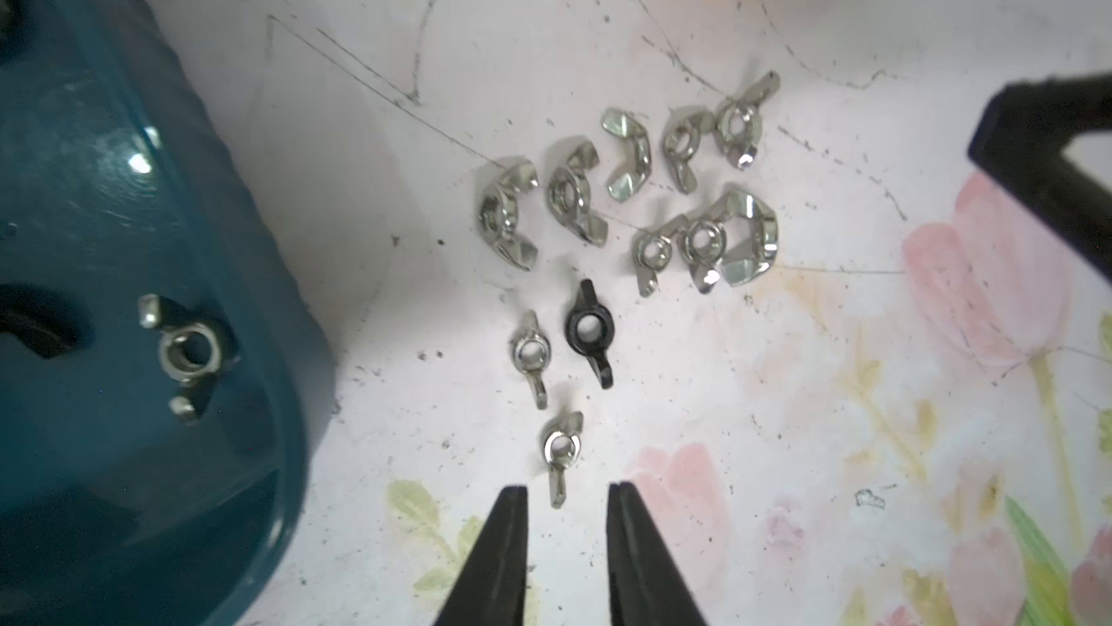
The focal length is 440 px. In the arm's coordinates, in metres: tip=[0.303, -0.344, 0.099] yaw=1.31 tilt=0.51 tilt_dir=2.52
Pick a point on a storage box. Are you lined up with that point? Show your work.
Storage box: pixel (86, 185)
Going straight down, the gripper lands at: (528, 397)
Error right in the image ≈ -0.148 m
Error up in the image ≈ 0.075 m
Image right, in the arm's axes = (cos(yaw), sin(yaw)) = (cos(1.31), sin(1.31)) = (0.258, 0.966)
Image up, in the arm's axes = (-sin(yaw), cos(yaw)) = (-0.966, 0.258)
Move = error right × image right + error up × image up = -0.148 × (0.258, 0.966) + 0.075 × (-0.966, 0.258) = (-0.111, -0.124) m
New position = tip + move = (0.303, -0.344) + (-0.111, -0.124) = (0.192, -0.468) m
Length of the move = √((-0.111)² + (-0.124)²) = 0.166 m
Lined up (within 0.02 m)? 0.166 ≥ 0.02, so no
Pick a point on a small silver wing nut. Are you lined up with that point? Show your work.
Small silver wing nut: pixel (560, 456)
Going straight down, the gripper lands at: (528, 397)
Error right in the image ≈ 0.013 m
Error up in the image ≈ -0.022 m
Image right, in the arm's axes = (cos(yaw), sin(yaw)) = (cos(1.31), sin(1.31)) = (0.258, 0.966)
Image up, in the arm's axes = (-sin(yaw), cos(yaw)) = (-0.966, 0.258)
Move = error right × image right + error up × image up = 0.013 × (0.258, 0.966) + (-0.022) × (-0.966, 0.258) = (0.025, 0.007) m
New position = tip + move = (0.303, -0.344) + (0.025, 0.007) = (0.328, -0.337) m
Length of the move = √(0.025² + 0.007²) = 0.026 m
Lined up (within 0.02 m)? 0.026 ≥ 0.02, so no
